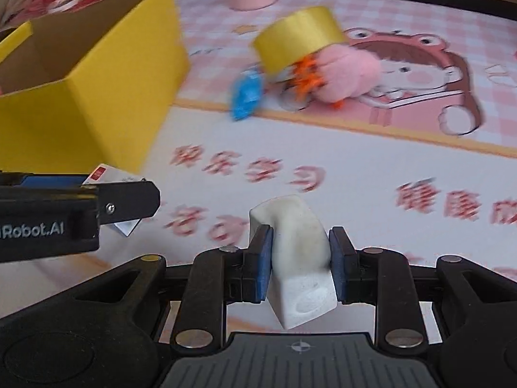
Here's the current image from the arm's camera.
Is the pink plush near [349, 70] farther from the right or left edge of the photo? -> Left.
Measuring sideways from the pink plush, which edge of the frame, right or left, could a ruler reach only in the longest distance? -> Left.
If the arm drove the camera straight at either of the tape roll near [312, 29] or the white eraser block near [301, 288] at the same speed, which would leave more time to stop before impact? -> The tape roll.
